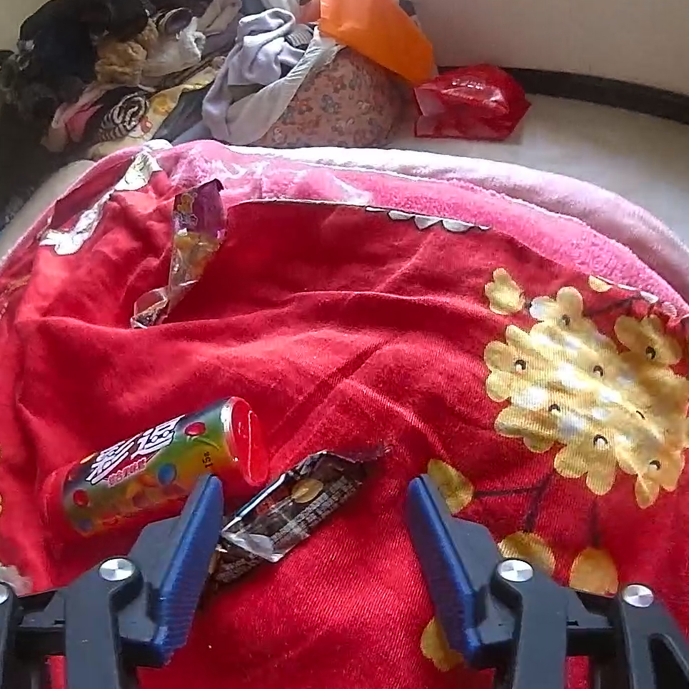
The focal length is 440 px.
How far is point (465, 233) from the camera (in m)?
0.151
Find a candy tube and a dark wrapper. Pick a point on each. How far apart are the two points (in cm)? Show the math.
Candy tube: at (163, 465), depth ≈ 12.7 cm
Dark wrapper: at (291, 515), depth ≈ 11.3 cm
Offset across the image ≈ 4.2 cm
Depth offset = 12.7 - 11.3 = 1.4 cm
Distance = √(offset across the image² + depth offset²) = √(4.2² + 1.4²) = 4.4 cm
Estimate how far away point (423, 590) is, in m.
0.095
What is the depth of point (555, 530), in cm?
9.4
